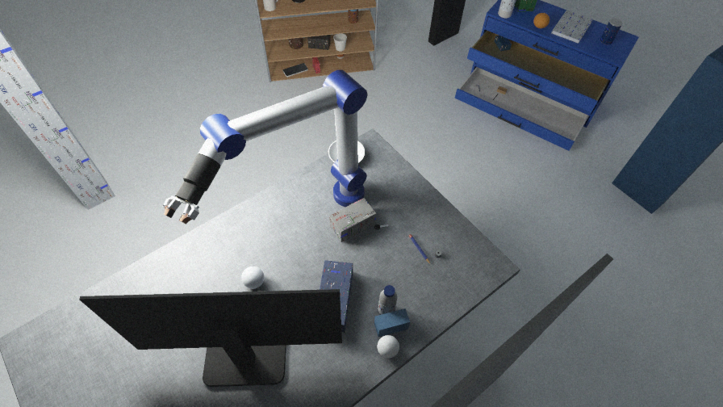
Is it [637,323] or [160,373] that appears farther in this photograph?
[637,323]

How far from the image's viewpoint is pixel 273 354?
4.378ft

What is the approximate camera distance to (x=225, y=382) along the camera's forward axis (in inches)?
50.78

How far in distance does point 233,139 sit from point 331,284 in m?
0.502

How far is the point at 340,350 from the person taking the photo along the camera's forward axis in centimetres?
135.4

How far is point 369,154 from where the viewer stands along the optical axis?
1758mm

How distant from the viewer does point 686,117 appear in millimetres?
2138

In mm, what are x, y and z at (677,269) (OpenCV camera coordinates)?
(1555, 324, 2368)

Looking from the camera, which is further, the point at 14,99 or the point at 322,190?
the point at 14,99

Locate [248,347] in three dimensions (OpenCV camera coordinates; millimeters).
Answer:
(-291, 370, 1235)

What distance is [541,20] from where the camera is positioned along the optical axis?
2616 mm

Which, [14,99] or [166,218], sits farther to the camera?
[166,218]

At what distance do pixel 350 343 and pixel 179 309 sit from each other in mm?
509

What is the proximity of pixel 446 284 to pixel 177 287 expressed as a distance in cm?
81.7

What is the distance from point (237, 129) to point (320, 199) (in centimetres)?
50.6

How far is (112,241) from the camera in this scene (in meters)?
2.398

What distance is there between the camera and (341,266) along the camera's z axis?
1.435 metres

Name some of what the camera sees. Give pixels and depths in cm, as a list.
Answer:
- box (353,220): 152.1 cm
- ball (388,346): 130.2 cm
- bottle (387,300): 131.5 cm
